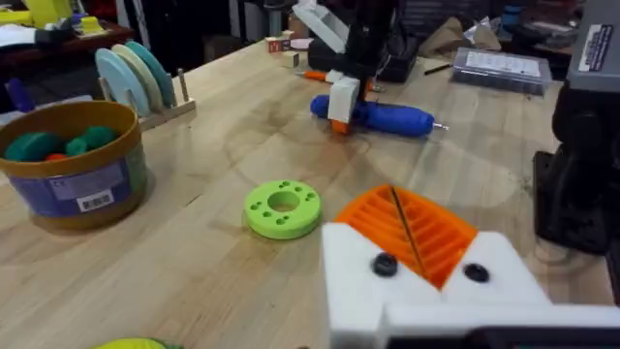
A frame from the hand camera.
Estimate the distance that separates the point at (66, 148) and the point at (465, 44). I need it in mm. Digits only. -> 1091
How far back from the lens is the point at (480, 132) in mm? Digits only. -> 601
Which is farther from the spot the photo was taken from, the point at (288, 247) or the point at (88, 75)? -> point at (88, 75)
Is the camera more than 200 millimeters away from the point at (294, 322)? Return a boolean. -> true
Which one is more in the foreground, the point at (421, 102) or the point at (66, 148)? -> point at (66, 148)
How far is the point at (421, 102) from the point at (480, 132) in mm? Digits only. -> 138
distance from camera to the point at (465, 44) in mm? Digits only. -> 1089
Estimate the true distance between the point at (294, 322) and the point at (88, 75). I need it in mm. Digits only. -> 3084
